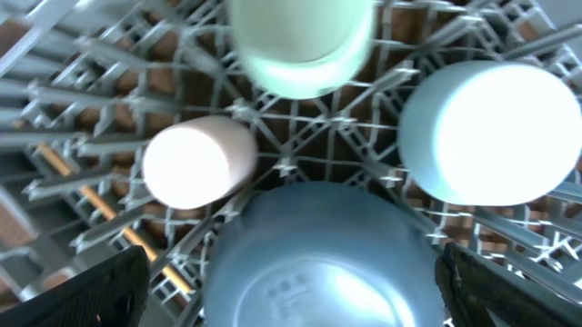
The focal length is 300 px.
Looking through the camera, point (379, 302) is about 7.6in away.
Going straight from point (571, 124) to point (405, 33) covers 5.8in.
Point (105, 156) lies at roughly 11.8in from the camera.
